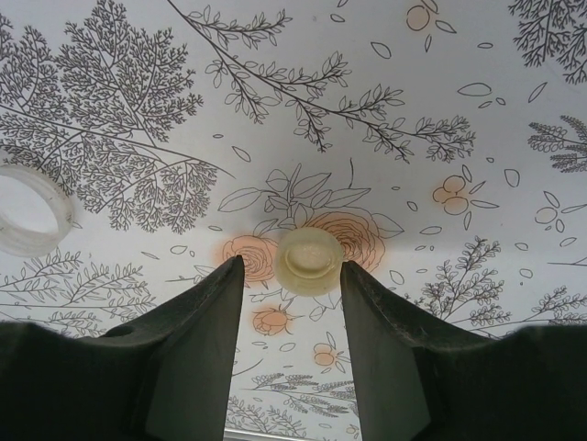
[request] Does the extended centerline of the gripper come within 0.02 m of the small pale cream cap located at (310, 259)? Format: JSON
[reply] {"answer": true}
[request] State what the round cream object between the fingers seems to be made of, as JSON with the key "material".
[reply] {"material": "plastic"}
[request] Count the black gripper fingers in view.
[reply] There are two black gripper fingers in view.
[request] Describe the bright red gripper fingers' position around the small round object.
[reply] The gripper fingers are black, not bright red, and they are on either side of the small round object.
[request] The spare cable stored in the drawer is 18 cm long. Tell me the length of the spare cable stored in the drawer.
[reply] The spare cable is 18 cm long.
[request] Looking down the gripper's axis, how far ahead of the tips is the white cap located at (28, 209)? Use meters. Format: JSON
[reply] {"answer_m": 0.024}
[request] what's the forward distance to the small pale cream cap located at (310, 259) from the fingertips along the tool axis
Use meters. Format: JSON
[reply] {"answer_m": 0.005}
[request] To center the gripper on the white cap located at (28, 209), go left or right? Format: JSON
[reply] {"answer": "left"}
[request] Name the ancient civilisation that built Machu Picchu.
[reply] Machu Picchu was built by the Inca civilisation.
